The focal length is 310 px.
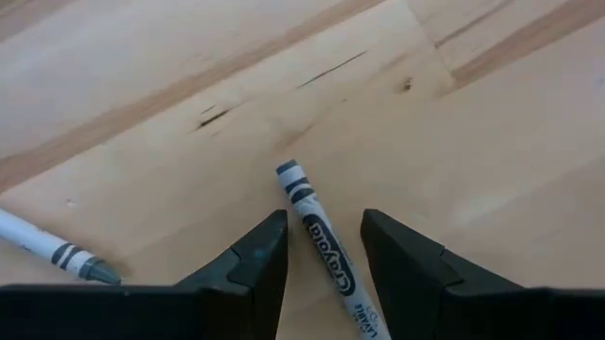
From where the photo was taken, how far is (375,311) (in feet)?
0.320

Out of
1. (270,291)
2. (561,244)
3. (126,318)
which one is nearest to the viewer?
(126,318)

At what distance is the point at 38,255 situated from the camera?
0.107 m

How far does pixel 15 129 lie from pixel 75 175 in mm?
29

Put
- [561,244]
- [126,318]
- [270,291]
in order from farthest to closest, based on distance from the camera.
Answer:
[561,244]
[270,291]
[126,318]

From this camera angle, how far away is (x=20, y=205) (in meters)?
0.111

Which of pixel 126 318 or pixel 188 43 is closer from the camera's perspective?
pixel 126 318

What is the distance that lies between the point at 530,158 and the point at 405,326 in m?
0.071

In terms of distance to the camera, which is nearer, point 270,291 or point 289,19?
point 270,291

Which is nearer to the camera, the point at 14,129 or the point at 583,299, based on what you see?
the point at 583,299

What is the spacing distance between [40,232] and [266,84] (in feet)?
0.310

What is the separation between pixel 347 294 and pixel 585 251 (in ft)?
0.255

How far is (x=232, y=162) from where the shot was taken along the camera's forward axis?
0.108 m

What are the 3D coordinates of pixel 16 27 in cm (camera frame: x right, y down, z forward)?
(-10.8, -5.4, 11.7)

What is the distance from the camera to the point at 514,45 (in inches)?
4.16

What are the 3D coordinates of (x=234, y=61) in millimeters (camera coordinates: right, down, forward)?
(-24, -39, 111)

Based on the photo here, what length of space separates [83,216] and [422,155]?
4.71 inches

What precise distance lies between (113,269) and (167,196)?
0.031 meters

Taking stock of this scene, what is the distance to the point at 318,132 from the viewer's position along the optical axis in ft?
0.351

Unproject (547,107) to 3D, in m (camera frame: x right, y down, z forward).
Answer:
(0.082, -0.021, 0.103)

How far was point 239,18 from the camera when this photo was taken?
0.368 feet

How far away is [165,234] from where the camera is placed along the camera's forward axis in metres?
0.107

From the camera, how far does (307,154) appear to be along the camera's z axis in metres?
0.106
